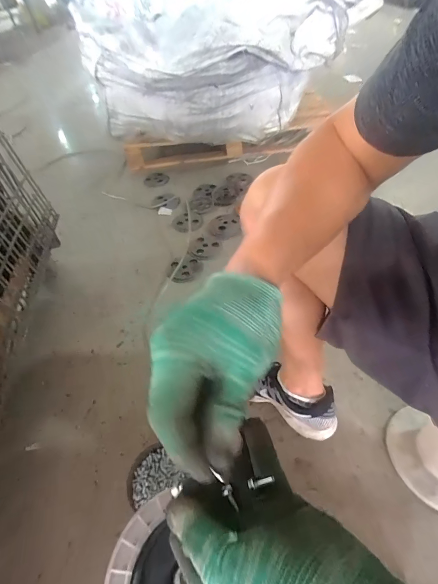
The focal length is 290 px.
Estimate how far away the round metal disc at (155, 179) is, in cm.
149.3
